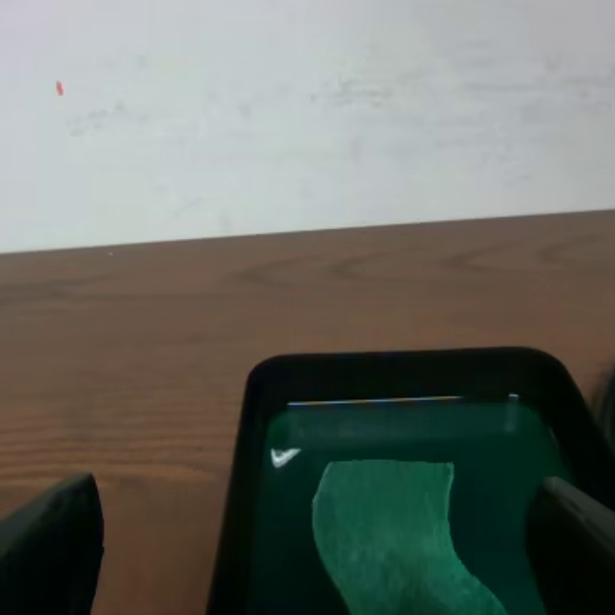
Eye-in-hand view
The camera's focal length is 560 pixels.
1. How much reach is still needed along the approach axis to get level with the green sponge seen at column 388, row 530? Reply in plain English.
Along the gripper's pointing direction, the green sponge seen at column 388, row 530 lies ahead of the fingertips by 4.3 inches.
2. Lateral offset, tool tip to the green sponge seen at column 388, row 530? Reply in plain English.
The lateral move that lines the hand up with the green sponge seen at column 388, row 530 is 1.3 inches right.
